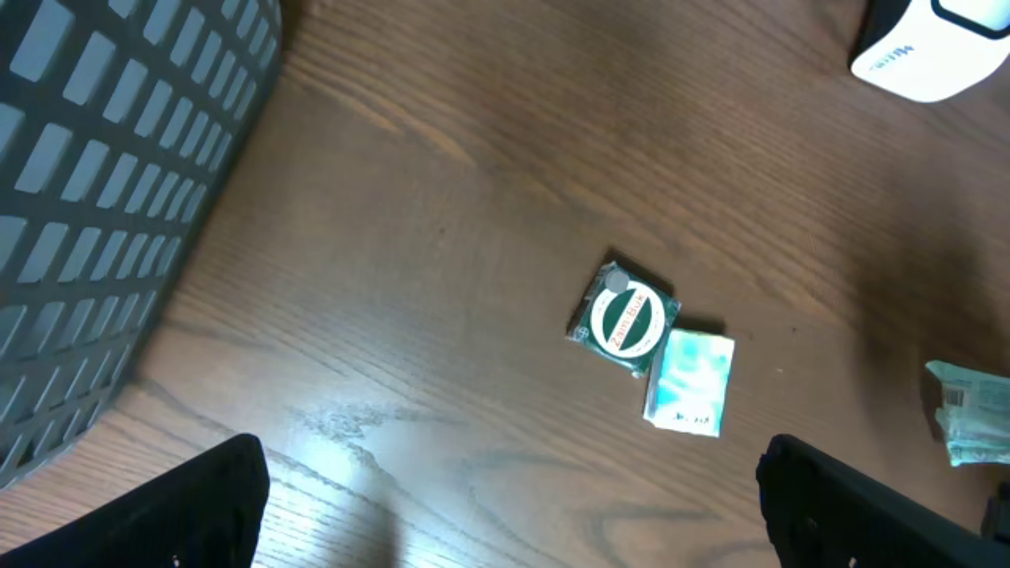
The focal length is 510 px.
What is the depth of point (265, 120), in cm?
37.2
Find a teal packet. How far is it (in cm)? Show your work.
Position in the image: (685, 399)
Edge pixels: (680, 431), (697, 332)
Apparent size = √((697 - 680)² + (431 - 332)²) = 100 px
True size ≈ 7.4 cm
Distance from the camera = focal length · true size / apparent size = 510 · 7.4 / 100 = 37.7 cm
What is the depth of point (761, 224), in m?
0.42
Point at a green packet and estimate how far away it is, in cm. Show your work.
Position in the image: (622, 321)
Edge pixels: (585, 296), (661, 340)
Apparent size = √((661 - 585)² + (340 - 296)²) = 88 px
True size ≈ 6.6 cm
Distance from the camera = focal length · true size / apparent size = 510 · 6.6 / 88 = 38.2 cm
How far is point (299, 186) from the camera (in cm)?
37.5
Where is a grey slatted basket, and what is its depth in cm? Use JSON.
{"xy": [138, 78], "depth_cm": 21.0}
